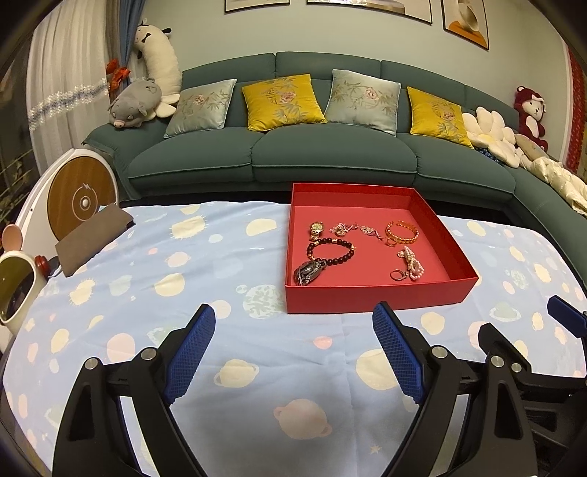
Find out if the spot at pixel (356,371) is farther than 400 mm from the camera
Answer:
no
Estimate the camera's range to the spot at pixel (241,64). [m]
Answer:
1.141
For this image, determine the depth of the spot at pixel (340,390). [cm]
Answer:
18.0
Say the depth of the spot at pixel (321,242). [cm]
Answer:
34.3
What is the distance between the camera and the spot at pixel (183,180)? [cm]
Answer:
92.7
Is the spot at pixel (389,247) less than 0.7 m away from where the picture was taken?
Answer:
yes
